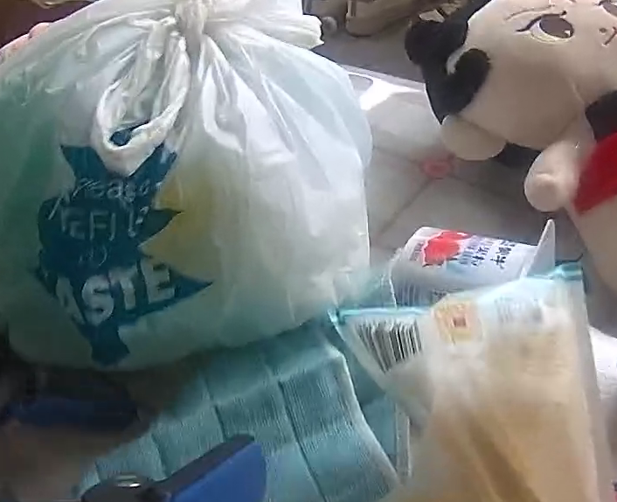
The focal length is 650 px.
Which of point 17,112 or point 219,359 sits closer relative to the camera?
point 17,112

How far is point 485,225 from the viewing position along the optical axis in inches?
14.59

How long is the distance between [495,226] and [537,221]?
2.6 cm

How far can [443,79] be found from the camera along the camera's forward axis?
1.223 feet

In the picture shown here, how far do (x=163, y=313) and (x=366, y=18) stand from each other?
1346 mm

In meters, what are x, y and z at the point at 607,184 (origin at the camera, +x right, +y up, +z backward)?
(0.153, 0.037, -0.311)

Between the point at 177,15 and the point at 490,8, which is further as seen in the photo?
the point at 490,8

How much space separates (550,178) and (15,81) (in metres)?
0.258

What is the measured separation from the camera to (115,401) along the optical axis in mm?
270

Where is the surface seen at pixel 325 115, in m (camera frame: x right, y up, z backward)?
(0.006, 0.059, -0.283)

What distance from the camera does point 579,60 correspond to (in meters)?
0.327

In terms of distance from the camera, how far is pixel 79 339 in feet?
0.879

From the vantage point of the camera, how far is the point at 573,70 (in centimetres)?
32.7

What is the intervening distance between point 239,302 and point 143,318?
0.131ft

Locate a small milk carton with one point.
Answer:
(458,261)

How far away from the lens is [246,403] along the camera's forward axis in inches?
10.34

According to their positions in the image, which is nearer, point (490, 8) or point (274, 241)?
point (274, 241)

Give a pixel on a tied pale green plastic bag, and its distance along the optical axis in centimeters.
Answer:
(143,177), 24.3 centimeters

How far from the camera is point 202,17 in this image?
0.870 feet
